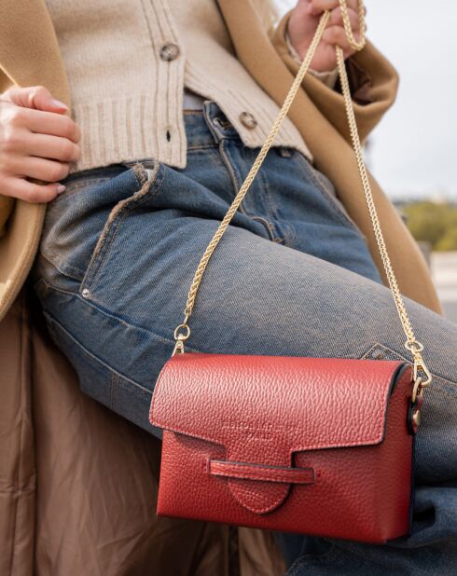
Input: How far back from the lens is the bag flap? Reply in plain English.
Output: 0.769 m from the camera.
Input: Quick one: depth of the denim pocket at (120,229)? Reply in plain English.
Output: Depth: 0.889 m.
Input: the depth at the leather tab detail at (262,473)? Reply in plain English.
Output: It's roughly 0.767 m from the lens.
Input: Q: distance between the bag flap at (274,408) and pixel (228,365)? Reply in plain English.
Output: Approximately 0.054 m.
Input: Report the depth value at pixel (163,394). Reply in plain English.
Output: 0.814 m, roughly.
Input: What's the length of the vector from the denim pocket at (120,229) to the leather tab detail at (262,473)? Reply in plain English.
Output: Looks like 0.253 m.
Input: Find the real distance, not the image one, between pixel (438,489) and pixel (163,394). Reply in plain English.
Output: Roughly 0.225 m in a straight line.
